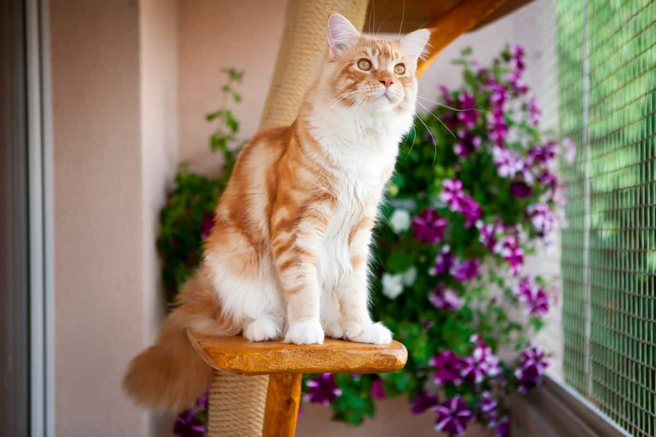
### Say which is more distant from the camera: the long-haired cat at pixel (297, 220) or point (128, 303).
point (128, 303)

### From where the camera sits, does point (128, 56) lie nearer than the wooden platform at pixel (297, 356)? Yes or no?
no

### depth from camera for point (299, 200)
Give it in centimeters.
114.7

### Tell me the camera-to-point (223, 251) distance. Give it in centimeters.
120.4

